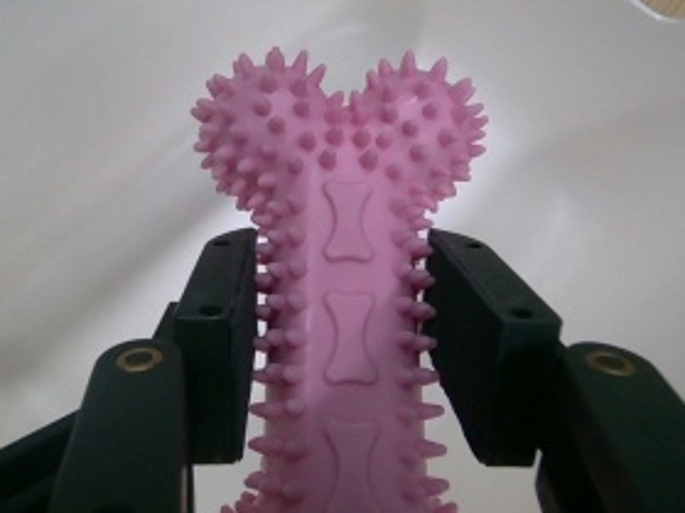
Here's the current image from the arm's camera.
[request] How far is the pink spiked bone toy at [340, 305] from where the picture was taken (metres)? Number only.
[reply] 0.081
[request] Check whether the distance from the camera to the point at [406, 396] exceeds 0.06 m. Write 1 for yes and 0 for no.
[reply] 1
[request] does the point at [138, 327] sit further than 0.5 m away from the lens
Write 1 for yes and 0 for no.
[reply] 0
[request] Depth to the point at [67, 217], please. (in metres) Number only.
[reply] 0.202
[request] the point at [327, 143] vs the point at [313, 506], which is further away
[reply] point at [327, 143]
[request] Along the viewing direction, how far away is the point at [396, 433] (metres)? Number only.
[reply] 0.077
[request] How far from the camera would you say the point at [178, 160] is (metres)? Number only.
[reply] 0.225
